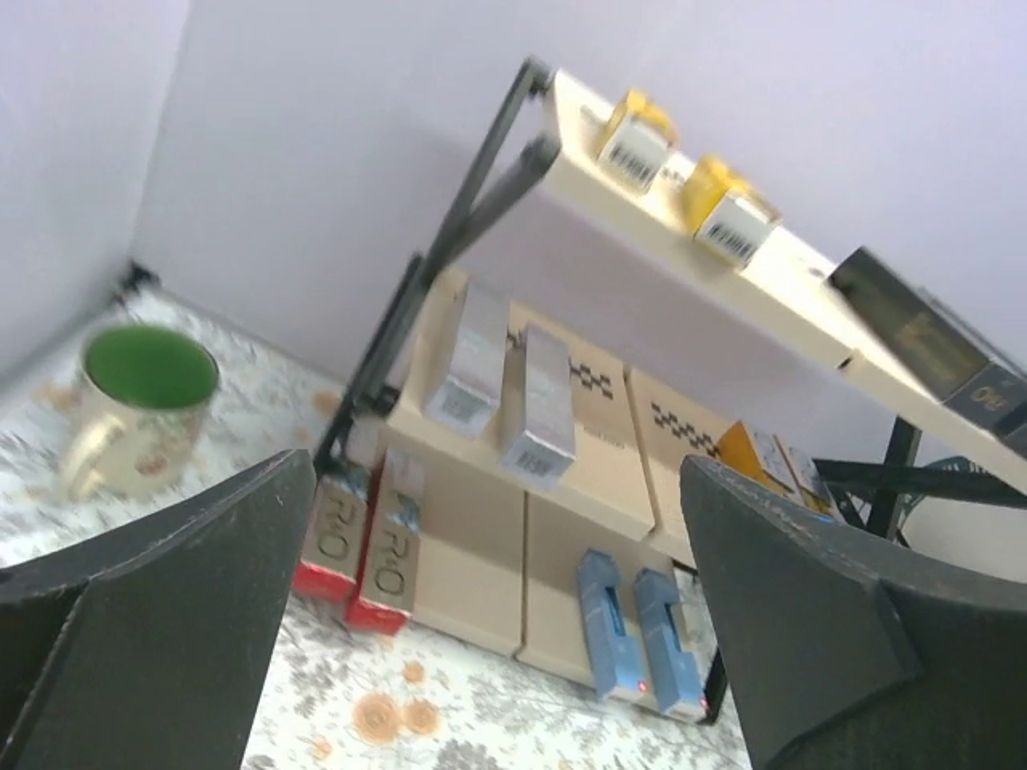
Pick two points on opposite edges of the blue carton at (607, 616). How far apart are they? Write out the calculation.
Physical size ≈ 16.7 cm
Edges: (593, 550), (625, 700)
Apparent size = √((625 - 593)² + (700 - 550)²) = 153 px
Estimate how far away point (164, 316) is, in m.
0.702
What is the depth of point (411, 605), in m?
0.527
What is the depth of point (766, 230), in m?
0.342
